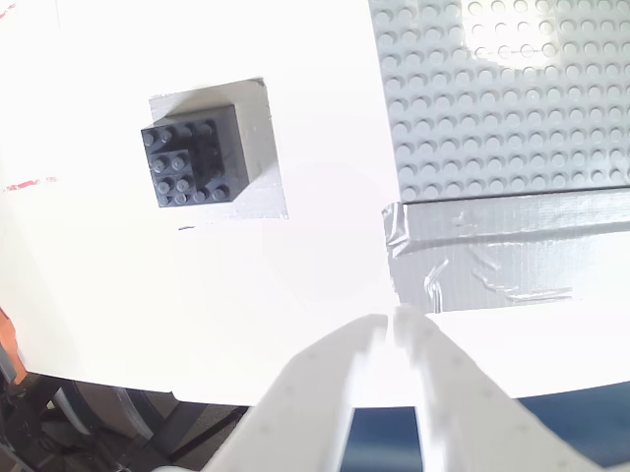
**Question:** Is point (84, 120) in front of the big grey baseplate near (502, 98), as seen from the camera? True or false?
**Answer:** False

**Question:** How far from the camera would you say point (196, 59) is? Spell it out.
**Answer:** Twenty centimetres

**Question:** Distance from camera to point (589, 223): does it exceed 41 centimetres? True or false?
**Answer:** False

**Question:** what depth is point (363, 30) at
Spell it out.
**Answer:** Eighteen centimetres

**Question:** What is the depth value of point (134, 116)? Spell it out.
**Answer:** Twenty-one centimetres

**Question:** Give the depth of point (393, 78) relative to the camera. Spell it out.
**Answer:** Nineteen centimetres

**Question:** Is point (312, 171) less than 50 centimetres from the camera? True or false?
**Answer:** True

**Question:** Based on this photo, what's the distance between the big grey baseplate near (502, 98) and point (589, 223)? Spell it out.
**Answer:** Six centimetres

